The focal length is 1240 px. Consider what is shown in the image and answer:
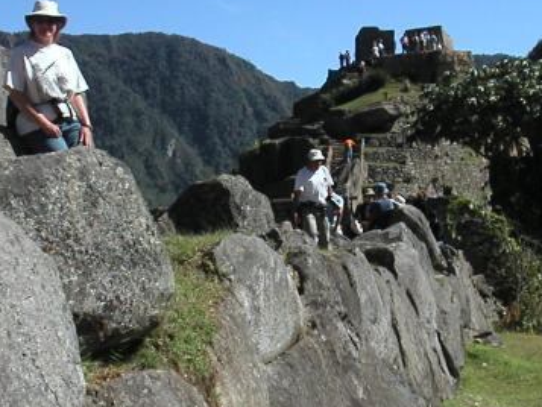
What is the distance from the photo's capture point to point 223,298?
6.06 metres

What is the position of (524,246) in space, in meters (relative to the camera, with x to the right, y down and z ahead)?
(5.11, 0.87, 24.91)

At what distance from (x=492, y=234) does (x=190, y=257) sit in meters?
18.1

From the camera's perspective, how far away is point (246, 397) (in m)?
5.77

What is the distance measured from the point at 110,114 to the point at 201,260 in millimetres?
64190

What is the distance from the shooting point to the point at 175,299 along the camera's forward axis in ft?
18.5

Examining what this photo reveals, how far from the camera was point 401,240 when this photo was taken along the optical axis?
13.7m

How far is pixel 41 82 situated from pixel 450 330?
9.25 metres

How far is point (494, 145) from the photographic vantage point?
1177 inches

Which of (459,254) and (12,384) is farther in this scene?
(459,254)

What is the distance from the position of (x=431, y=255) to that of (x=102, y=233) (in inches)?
516

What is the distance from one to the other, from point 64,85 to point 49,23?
1.10 ft

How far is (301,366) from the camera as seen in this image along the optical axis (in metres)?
7.17

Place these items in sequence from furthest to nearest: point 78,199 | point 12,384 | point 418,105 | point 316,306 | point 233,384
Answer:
point 418,105 > point 316,306 > point 233,384 > point 78,199 > point 12,384

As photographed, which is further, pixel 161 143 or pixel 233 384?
pixel 161 143

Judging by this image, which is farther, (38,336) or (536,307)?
(536,307)

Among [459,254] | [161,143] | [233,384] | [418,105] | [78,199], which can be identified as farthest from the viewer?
[161,143]

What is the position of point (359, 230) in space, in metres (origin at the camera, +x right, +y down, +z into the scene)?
(1.34, 0.40, 18.84)

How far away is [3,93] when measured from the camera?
6.64m

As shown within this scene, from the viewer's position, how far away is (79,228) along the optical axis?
4649 millimetres

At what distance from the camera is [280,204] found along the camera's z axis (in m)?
18.0

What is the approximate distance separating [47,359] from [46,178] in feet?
2.93

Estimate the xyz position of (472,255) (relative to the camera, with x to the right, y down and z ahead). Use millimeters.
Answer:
(3917, 1016, 23983)
